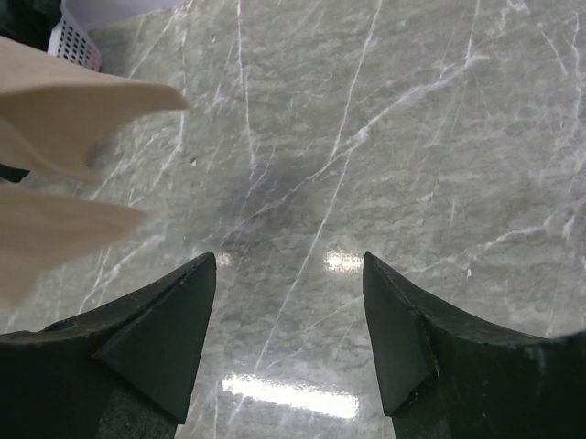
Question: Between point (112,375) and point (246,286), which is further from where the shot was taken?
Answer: point (246,286)

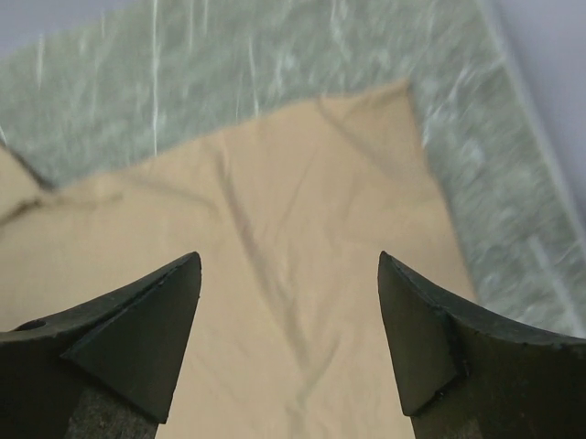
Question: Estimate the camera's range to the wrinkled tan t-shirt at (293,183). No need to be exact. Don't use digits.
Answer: thirty-seven centimetres

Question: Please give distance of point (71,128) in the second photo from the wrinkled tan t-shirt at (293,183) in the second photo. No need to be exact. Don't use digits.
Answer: twenty-seven centimetres

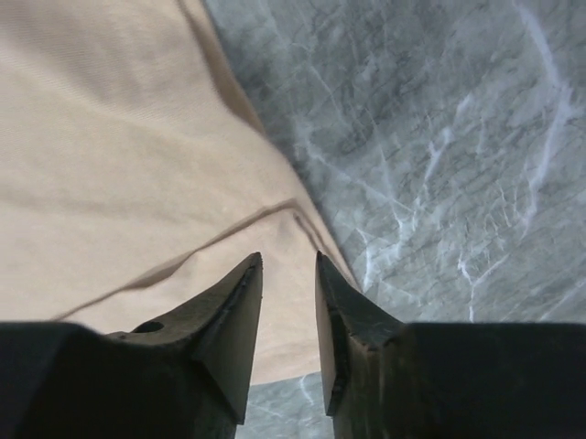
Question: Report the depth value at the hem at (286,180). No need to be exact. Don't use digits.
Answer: seventeen centimetres

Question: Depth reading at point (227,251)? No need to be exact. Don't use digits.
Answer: nineteen centimetres

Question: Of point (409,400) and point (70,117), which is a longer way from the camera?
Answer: point (70,117)

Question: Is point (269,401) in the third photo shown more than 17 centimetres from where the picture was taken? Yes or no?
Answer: yes

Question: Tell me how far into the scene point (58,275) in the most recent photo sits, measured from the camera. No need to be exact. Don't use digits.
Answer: nineteen centimetres

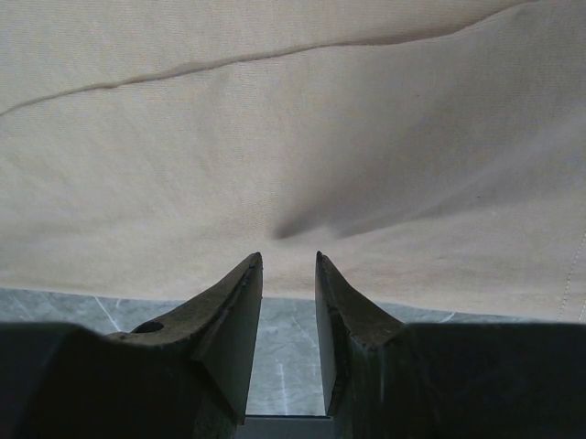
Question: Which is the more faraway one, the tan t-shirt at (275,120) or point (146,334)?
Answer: the tan t-shirt at (275,120)

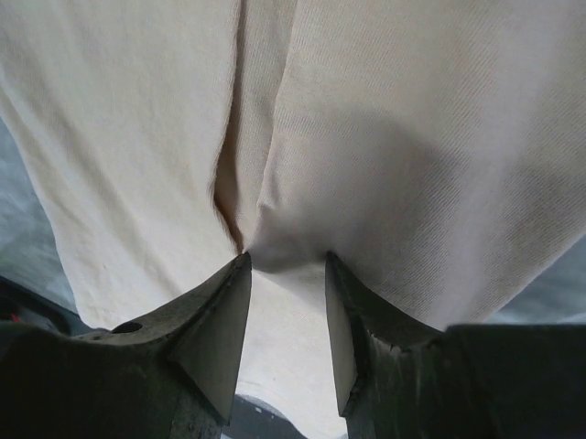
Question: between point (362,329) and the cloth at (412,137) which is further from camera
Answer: the cloth at (412,137)

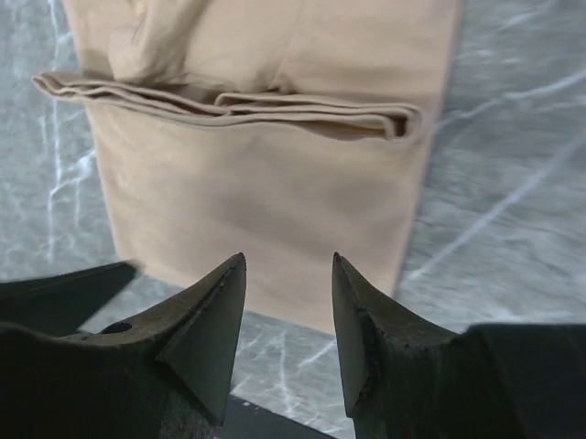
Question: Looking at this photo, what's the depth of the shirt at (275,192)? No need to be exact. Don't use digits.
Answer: twenty-five centimetres

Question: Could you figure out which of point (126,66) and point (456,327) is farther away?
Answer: point (456,327)

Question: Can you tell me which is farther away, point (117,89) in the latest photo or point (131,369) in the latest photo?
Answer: point (117,89) in the latest photo

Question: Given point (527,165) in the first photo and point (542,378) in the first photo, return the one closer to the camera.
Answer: point (542,378) in the first photo

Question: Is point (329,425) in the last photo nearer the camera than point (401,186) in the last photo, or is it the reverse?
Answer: point (401,186) in the last photo

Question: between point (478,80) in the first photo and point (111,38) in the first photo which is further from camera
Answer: point (111,38) in the first photo

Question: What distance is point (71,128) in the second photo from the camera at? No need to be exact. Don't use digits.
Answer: forty-one centimetres

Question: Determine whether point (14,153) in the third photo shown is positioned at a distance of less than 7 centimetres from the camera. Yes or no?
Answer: no

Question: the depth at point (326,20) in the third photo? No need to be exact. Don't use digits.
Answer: thirteen centimetres

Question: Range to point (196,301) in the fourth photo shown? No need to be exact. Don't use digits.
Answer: nine centimetres

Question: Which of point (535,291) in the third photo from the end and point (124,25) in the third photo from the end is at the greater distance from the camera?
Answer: point (535,291) in the third photo from the end

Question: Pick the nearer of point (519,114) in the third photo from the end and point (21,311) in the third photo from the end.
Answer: point (519,114) in the third photo from the end

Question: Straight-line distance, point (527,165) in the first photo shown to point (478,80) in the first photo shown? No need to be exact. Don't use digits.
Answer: ten centimetres

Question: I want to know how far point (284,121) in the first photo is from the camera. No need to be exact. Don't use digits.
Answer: forty-five centimetres

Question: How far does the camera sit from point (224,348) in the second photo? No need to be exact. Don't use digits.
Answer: thirty-seven centimetres

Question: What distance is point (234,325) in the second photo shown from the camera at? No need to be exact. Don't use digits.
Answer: thirty-seven centimetres

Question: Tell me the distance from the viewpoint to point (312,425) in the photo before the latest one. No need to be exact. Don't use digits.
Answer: twenty-six centimetres

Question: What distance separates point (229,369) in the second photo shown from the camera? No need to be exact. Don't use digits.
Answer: thirty-six centimetres

